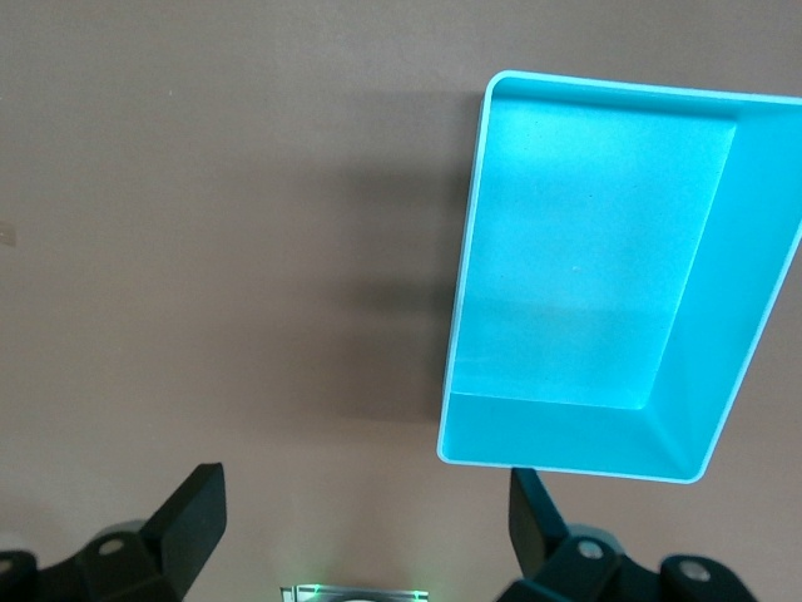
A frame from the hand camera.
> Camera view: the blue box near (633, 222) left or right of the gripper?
Right.
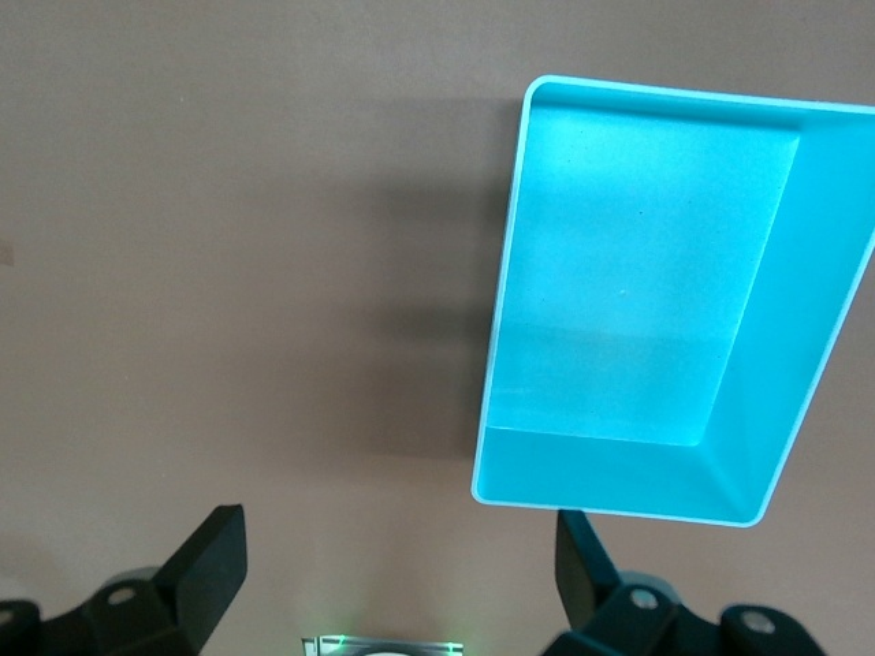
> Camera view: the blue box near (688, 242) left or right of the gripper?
Right.
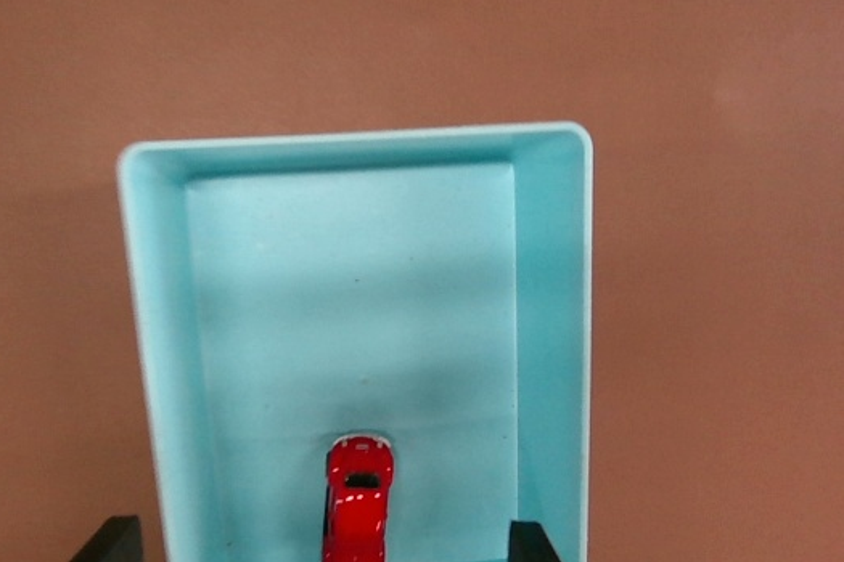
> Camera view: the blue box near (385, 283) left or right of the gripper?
Right.
